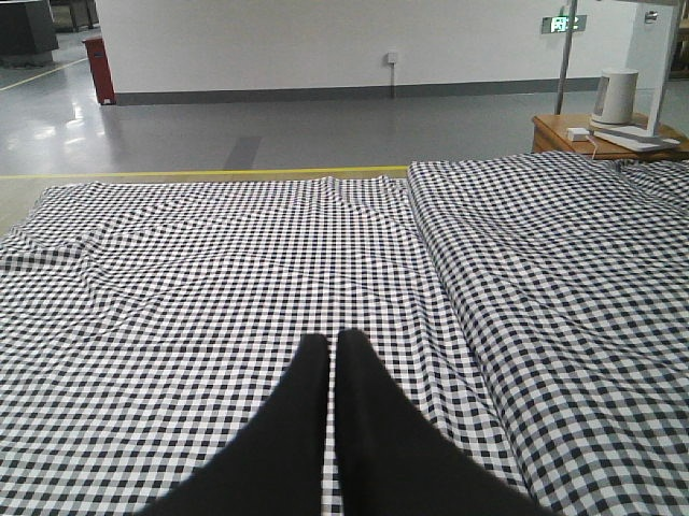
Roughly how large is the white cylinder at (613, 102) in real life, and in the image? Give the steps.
Actual size ≈ 18.1 cm
Endpoints: (610, 124), (618, 69)
Size in the image = √((618 − 610)² + (124 − 69)²) = 56 px
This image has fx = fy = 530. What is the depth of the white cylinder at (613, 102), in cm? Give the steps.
Depth = focal length × actual size ÷ size in the image = 530 × 18.1 ÷ 56 = 171.3 cm
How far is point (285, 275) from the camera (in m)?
1.03
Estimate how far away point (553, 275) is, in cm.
85.7
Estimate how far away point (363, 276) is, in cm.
102.0
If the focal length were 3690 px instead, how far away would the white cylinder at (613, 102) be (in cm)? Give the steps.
Depth = focal length × actual size ÷ size in the image = 3690 × 18.1 ÷ 56 = 1192.7 cm
